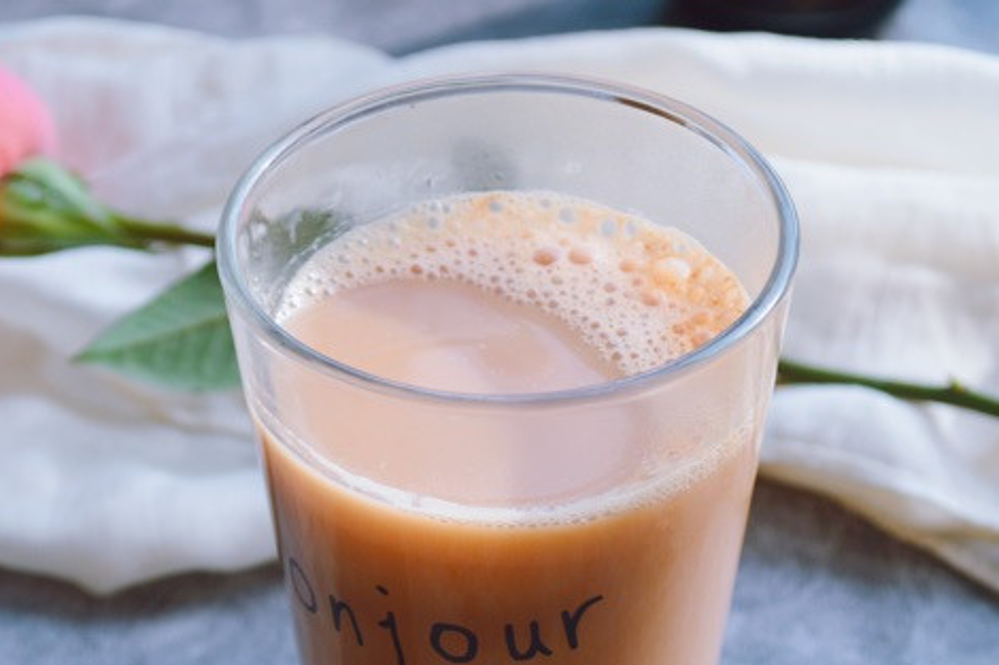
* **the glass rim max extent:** 86 mm
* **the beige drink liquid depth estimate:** 380 mm
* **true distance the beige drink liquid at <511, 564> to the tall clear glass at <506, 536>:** 6 mm
